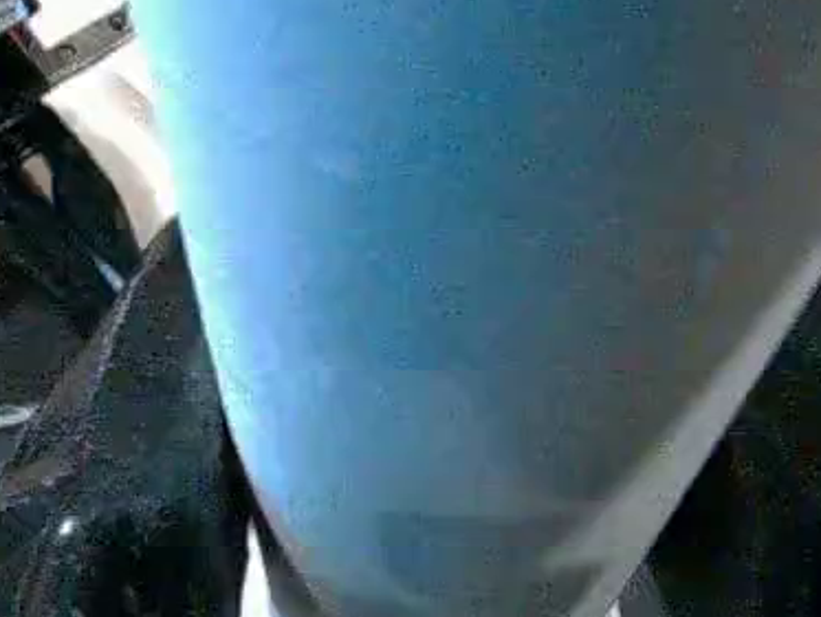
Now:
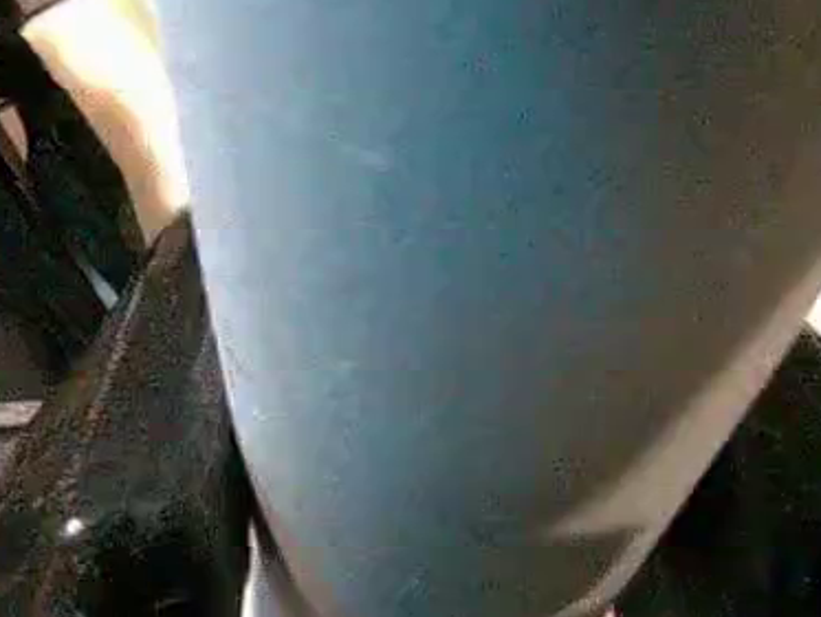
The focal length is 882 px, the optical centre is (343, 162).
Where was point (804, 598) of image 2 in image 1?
on the gripper
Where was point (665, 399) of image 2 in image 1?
on the gripper
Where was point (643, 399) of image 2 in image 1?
on the gripper
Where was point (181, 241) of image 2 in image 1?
on the gripper
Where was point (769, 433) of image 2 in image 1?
on the gripper
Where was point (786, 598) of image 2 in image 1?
on the gripper
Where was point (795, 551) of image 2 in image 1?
on the gripper
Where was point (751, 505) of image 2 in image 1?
on the gripper
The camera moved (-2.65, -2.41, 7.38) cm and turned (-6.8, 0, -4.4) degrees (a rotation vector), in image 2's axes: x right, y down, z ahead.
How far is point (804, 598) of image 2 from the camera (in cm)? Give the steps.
Match in image 1: it moves with the camera, so can't triangulate
Depth by eye ~ 6.8 cm
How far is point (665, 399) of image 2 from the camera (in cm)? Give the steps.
Match in image 1: it moves with the camera, so can't triangulate
Depth by eye ~ 6.2 cm
